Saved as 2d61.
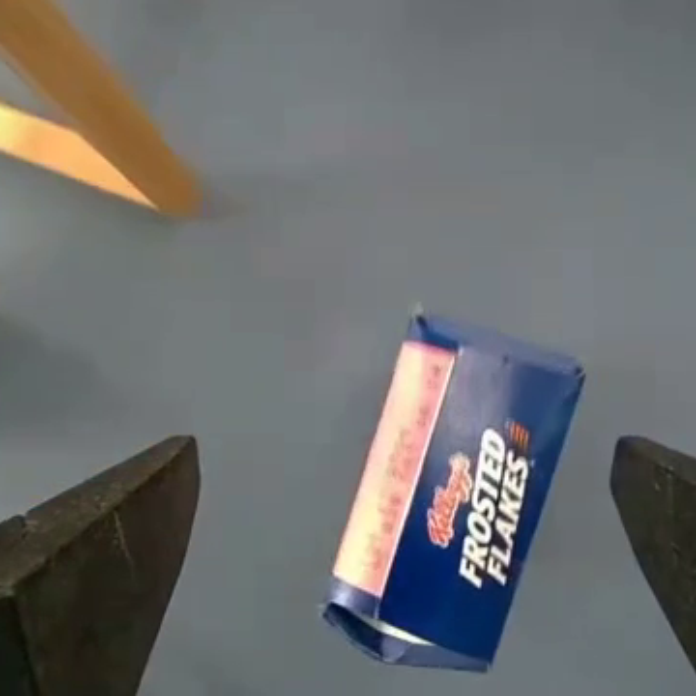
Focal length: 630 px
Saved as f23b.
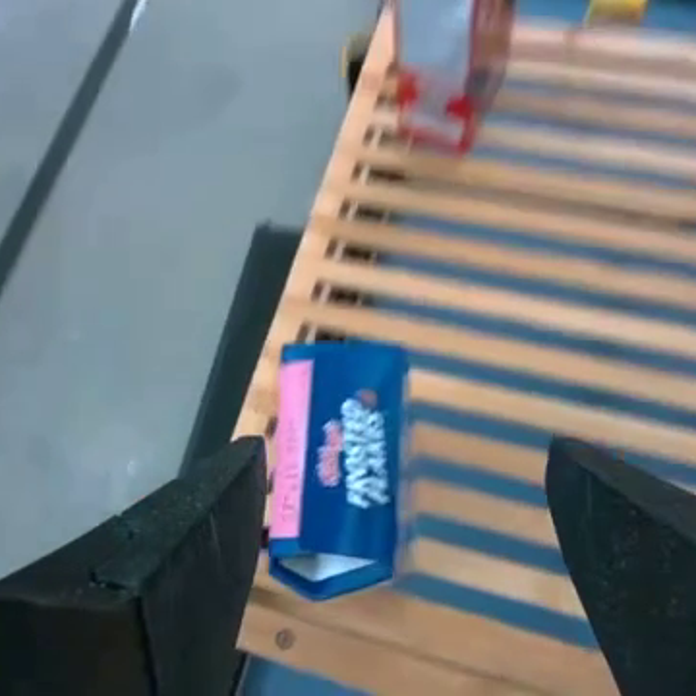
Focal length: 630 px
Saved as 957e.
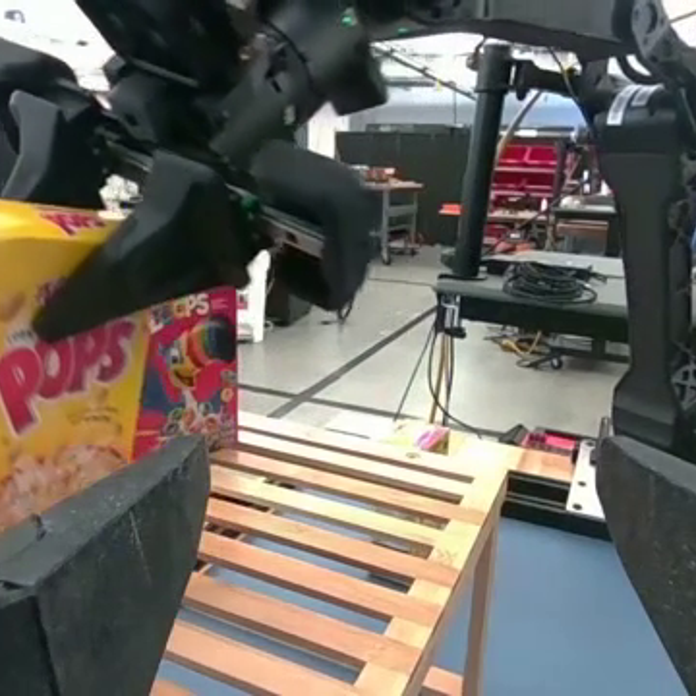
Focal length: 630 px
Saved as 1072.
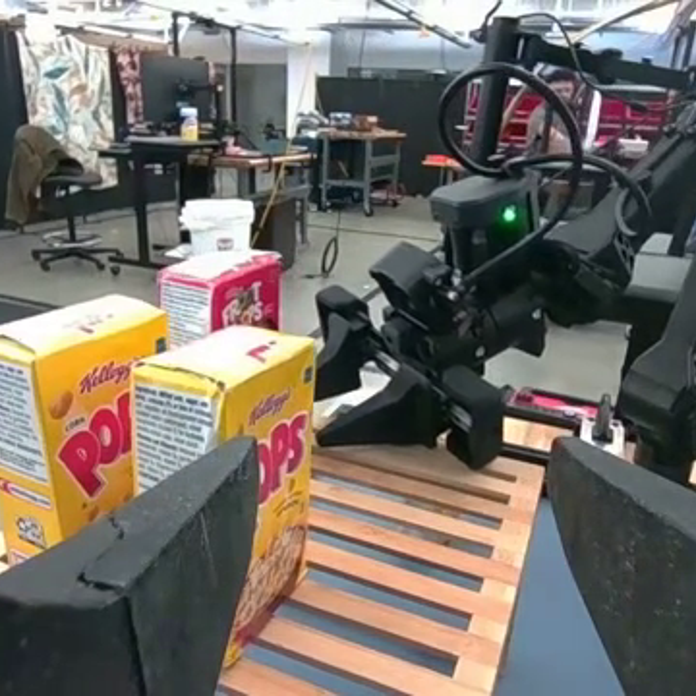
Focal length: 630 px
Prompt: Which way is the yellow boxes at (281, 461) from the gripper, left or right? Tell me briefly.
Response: Hmm, left.

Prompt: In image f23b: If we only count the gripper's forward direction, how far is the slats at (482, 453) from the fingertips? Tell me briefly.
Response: 17.3 cm in the pointing direction.

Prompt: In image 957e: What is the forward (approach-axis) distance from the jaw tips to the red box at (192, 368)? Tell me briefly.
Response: 23.3 cm from the fingertips.

